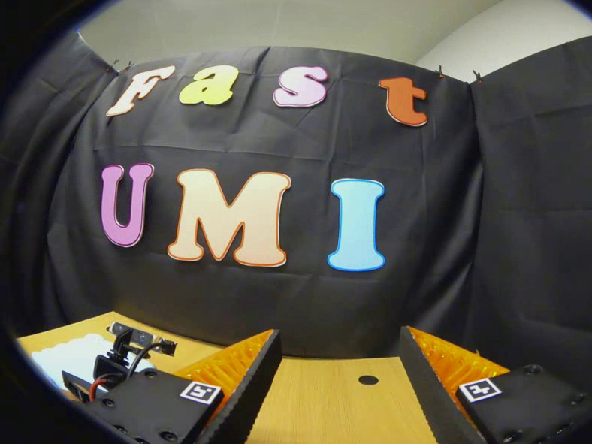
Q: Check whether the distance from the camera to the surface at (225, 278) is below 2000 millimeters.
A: Yes.
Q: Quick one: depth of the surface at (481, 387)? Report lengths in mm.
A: About 51 millimeters.
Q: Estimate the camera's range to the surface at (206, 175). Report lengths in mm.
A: About 708 millimeters.
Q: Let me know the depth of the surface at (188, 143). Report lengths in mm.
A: About 720 millimeters.
